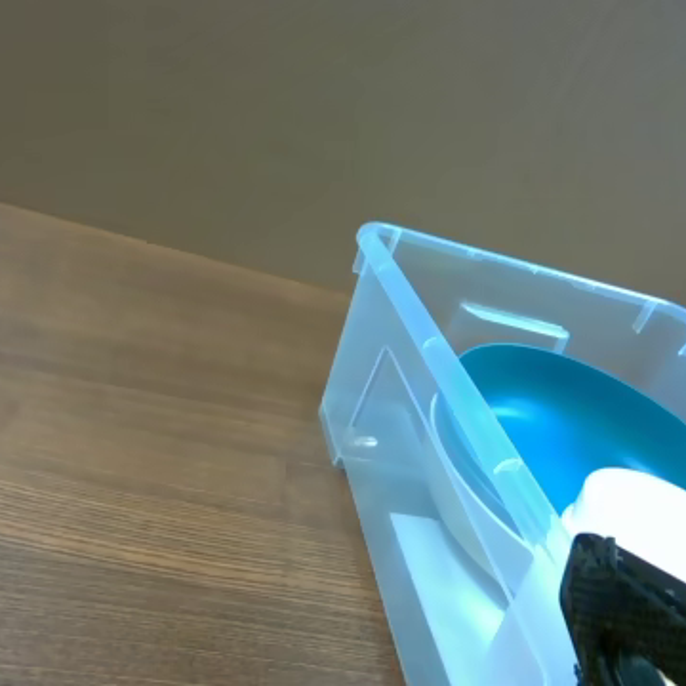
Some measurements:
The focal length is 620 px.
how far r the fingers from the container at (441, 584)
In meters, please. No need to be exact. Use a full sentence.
Right now, the container at (441, 584) is 0.28 m from the gripper tips.

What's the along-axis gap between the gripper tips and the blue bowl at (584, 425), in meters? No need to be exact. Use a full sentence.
Only counting the approach direction, the blue bowl at (584, 425) is forward of the fingertip plane by 0.30 m.

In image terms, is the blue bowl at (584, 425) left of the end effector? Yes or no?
no

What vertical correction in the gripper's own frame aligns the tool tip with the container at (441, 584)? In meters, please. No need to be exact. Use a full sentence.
For the arm to point straight at the container at (441, 584), its up/down shift in the tool frame is 0.19 m down.

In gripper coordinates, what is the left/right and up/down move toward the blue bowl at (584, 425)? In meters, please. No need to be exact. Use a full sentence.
The in-plane displacement from the gripper axis to the blue bowl at (584, 425) amounts to 0.22 m right and 0.17 m down.

